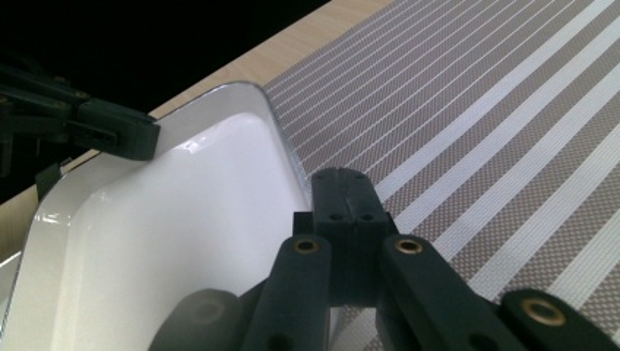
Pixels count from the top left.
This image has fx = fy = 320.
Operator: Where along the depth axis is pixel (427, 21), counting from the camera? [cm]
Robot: 28.3
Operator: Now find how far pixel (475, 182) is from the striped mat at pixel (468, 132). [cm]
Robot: 3.8
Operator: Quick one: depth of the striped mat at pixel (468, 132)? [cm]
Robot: 19.3
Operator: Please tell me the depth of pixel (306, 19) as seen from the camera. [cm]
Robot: 34.5
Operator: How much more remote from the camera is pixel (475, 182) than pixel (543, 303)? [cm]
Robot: 11.7
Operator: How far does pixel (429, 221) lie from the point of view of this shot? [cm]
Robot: 16.3
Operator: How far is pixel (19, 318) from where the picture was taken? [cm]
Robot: 15.4
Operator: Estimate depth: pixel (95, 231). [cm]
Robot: 18.4
